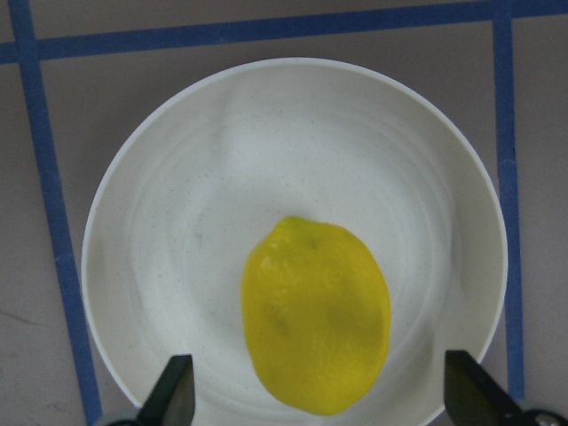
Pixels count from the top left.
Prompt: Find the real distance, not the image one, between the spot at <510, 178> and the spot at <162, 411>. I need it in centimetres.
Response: About 19.8 cm.

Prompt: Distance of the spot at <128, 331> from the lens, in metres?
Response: About 0.202 m.

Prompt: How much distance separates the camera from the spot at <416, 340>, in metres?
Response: About 0.218 m.

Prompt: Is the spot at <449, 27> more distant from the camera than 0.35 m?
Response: No.

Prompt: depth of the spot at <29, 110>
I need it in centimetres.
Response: About 20.1 cm.

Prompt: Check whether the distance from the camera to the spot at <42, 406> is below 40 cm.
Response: Yes.

